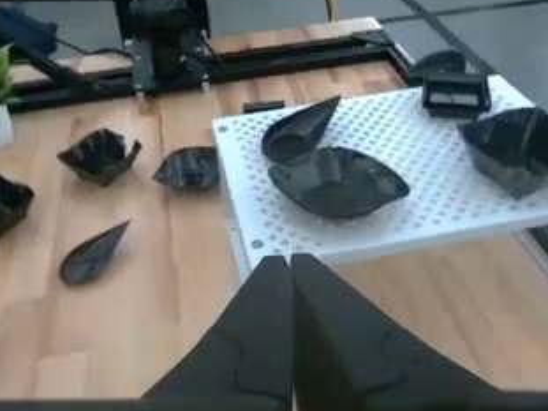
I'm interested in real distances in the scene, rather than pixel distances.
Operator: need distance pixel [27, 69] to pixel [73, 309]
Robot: I'd say 563 millimeters.
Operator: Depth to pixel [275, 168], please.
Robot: Roughly 478 millimeters from the viewpoint.
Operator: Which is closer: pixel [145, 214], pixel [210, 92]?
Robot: I'd say pixel [145, 214].
